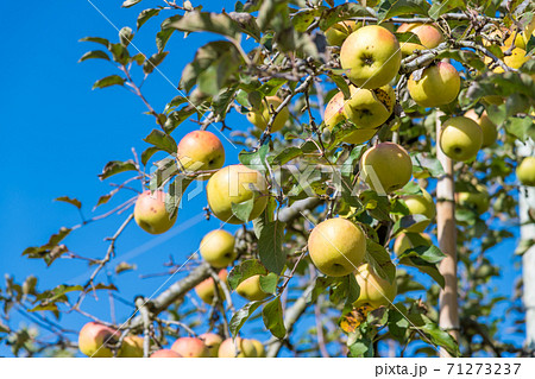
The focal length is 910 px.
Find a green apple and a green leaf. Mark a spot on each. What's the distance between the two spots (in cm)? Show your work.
Green apple: pixel (371, 56), depth ≈ 118.4 cm
Green leaf: pixel (207, 24), depth ≈ 101.4 cm
Offset across the image ≈ 20.2 cm
Depth offset = 118.4 - 101.4 = 17.0 cm
Total distance = √(offset across the image² + depth offset²) = √(20.2² + 17.0²) = 26.4 cm
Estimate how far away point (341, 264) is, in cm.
122.7
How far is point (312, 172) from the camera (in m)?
1.22
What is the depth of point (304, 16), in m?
1.22
